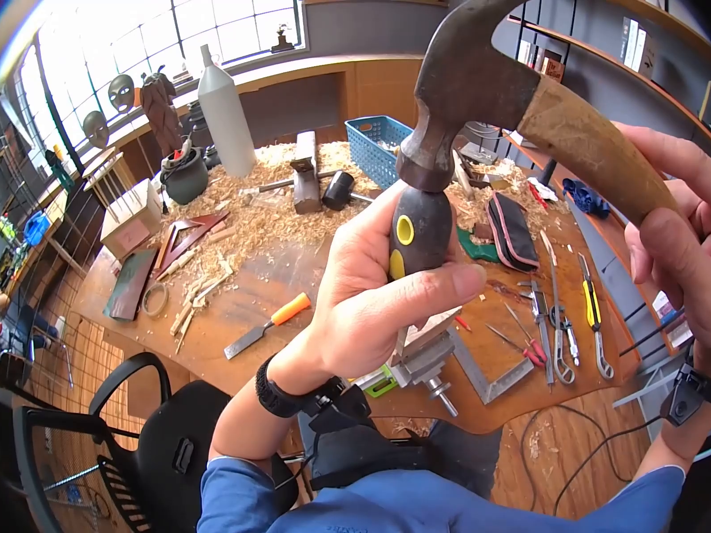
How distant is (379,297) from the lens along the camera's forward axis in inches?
4.95

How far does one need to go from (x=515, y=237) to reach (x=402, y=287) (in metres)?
0.52

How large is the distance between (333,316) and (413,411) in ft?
1.14

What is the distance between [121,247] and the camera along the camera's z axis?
1.989ft

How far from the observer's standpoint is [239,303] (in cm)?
52.9

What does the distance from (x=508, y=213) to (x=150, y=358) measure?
955mm

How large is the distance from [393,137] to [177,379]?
3.116 feet

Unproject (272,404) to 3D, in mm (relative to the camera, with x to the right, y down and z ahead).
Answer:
(-69, 112, 195)

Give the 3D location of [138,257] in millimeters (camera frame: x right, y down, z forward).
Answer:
(-641, -32, 615)

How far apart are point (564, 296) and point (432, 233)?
62.0 cm

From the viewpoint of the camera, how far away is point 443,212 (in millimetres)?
110

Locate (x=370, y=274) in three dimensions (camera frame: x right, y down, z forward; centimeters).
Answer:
(0.8, 0.4, 14.2)

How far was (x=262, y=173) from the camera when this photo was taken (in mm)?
768

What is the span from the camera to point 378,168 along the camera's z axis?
0.63 meters

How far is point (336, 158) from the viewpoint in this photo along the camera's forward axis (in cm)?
73.9

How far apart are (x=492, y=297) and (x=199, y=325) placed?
0.62 m

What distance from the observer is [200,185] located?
71.2cm

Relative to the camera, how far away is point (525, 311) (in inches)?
19.15
